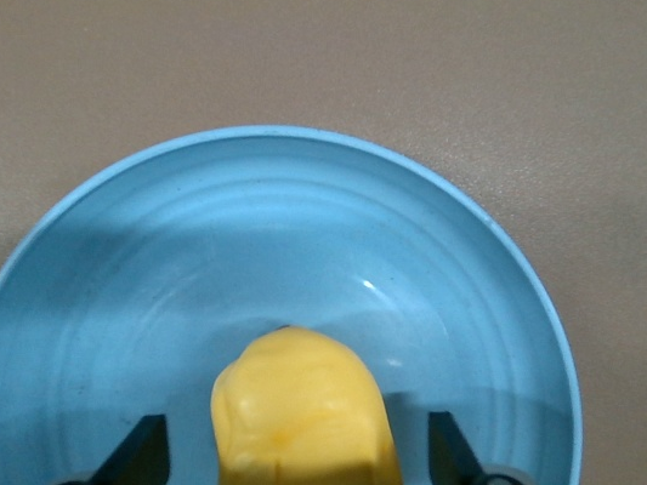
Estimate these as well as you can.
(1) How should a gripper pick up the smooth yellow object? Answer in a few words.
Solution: Gently, gripping both sides
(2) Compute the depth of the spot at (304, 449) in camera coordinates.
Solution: around 0.113 meters
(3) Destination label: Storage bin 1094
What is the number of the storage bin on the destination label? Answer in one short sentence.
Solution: The storage bin number is 1094.
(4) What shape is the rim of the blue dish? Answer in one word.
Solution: Round
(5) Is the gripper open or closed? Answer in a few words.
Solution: It is open
